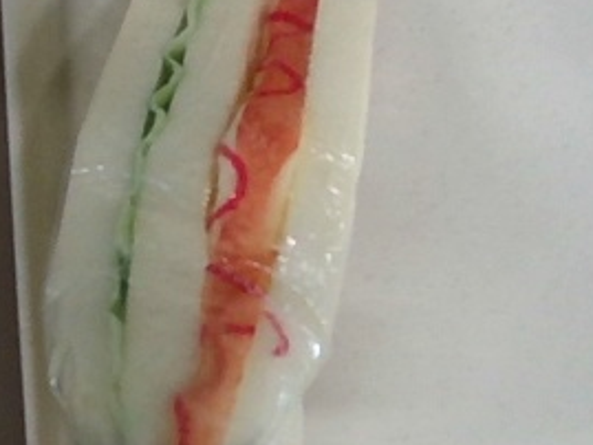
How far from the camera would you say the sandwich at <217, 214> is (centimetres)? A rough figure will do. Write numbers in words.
Thirteen centimetres

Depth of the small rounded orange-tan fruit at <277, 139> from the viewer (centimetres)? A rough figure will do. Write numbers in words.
Not found

